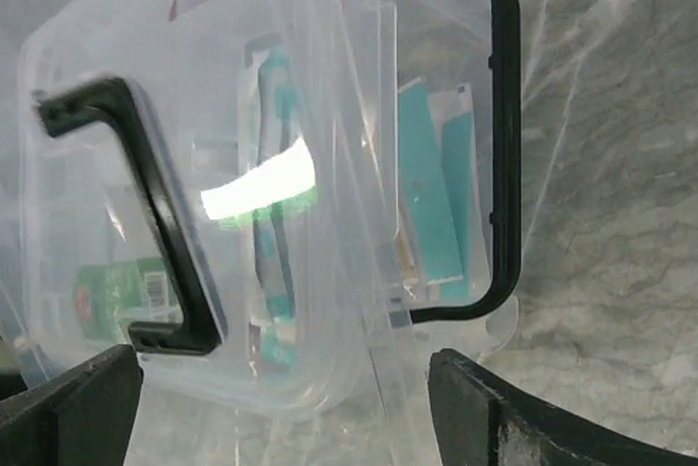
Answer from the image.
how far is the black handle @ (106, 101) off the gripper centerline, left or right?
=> Left: 7.3 centimetres
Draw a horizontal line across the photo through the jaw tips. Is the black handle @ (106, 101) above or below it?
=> Above
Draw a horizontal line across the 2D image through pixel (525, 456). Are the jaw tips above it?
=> Yes
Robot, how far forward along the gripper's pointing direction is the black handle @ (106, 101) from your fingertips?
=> 10.9 centimetres
